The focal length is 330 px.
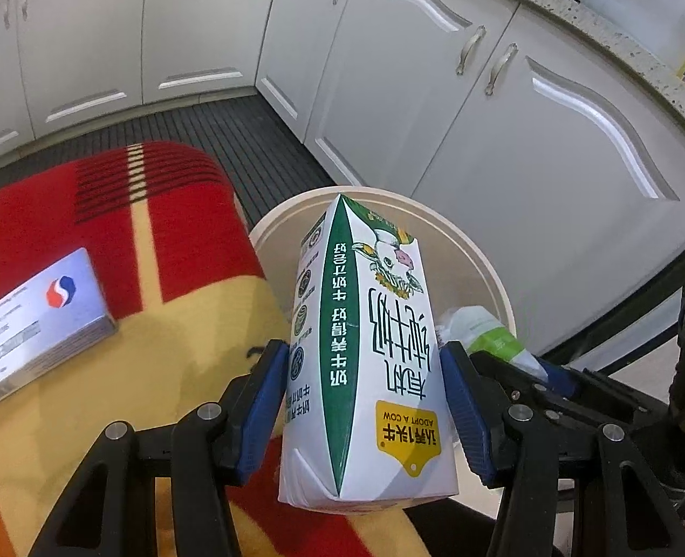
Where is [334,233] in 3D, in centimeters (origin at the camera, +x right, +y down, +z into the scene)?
(-0.3, -1.6, 11.7)

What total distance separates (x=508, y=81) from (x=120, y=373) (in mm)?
609

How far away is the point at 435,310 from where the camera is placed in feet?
1.35

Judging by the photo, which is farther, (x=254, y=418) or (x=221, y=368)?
(x=221, y=368)

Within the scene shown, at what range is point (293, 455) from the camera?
0.288 ft

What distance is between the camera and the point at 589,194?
1.292 ft

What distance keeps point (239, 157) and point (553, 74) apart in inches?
35.82

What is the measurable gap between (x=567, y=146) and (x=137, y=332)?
562mm

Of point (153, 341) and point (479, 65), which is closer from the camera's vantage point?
point (153, 341)

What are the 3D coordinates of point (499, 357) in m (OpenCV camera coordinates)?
(0.087, 0.045, 0.167)

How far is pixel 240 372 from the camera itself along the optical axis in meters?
0.15

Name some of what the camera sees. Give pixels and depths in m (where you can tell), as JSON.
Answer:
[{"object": "cream trash bin", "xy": [283, 235], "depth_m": 0.320}, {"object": "flat white box", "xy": [29, 338]}]

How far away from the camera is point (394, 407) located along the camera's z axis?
0.09 metres

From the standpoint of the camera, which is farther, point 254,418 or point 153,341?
point 153,341

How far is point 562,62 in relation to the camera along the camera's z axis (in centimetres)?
33.7

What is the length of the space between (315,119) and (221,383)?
3.111 ft

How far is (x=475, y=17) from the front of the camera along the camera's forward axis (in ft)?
1.35

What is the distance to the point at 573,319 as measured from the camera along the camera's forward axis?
0.48 meters
